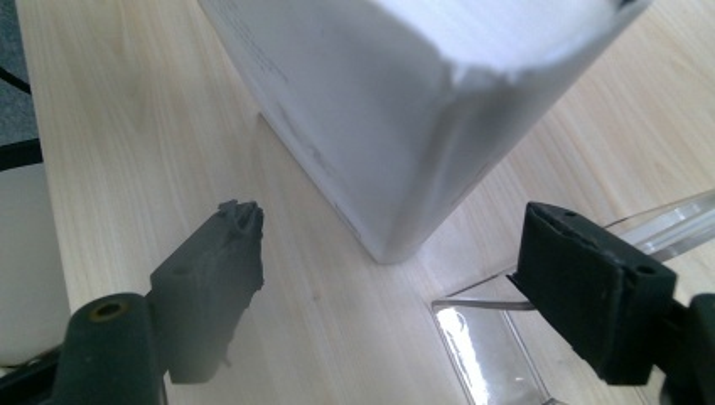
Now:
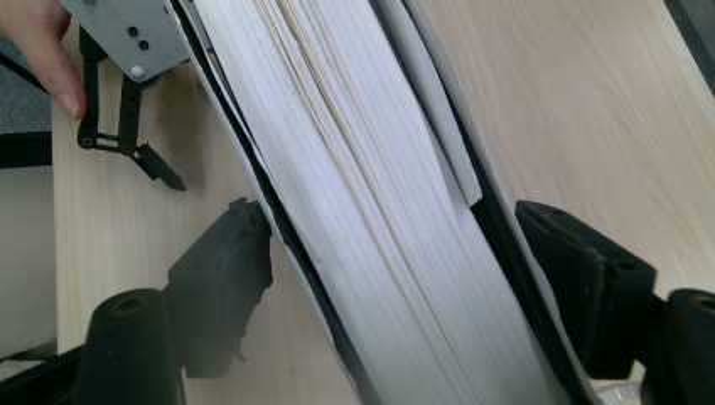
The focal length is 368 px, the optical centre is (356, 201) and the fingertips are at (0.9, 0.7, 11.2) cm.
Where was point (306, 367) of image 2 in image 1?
[329, 291]
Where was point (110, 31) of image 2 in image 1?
out of view
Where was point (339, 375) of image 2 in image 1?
[369, 289]
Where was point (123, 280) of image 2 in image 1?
[133, 262]
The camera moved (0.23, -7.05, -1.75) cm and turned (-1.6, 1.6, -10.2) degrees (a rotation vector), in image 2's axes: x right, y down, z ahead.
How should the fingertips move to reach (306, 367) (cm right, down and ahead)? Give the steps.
Match in image 1: (329, 291)
Lens distortion: small
Corrected for the turn = (329, 291) rotated by (1.6, -1.6, 10.2) degrees = (304, 273)
Parallax in y = 273 - 367 = -94 px
Pixels from centre = 273 - 201 = 72 px
Depth = (focal length · move down - pixels from centre · move ahead) / parallax = (368 · (-7.05) - 72 · (-1.75)) / (-94) = (-2594.4 - (-126)) / (-94) = -2468.4 / (-94) = 26.3 cm
Right of the camera = (x - centre x) · depth / focal length = (306 - 356) · 26.3 / 368 = -3.6 cm
Down from the camera = (y - centre y) · depth / focal length = (367 - 201) · 26.3 / 368 = 11.9 cm
From the fingertips = (right, down, depth) - fingertips = (-3.6, 11.9, 26.3) - (0.9, 0.7, 11.2) = (-4.5, 11.2, 15.1) cm
Is that point where the fingertips would close? no
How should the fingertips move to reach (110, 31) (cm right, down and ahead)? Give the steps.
Match in image 1: out of view, so can't triangulate
Estimated depth ≈ 18.9 cm
Right of the camera ≈ -12.8 cm
Down from the camera ≈ -8.9 cm
From the fingertips = (right, down, depth) - fingertips = (-12.8, -8.9, 18.9) - (0.9, 0.7, 11.2) = (-13.7, -9.6, 7.7) cm
Is that point where the fingertips would close? no
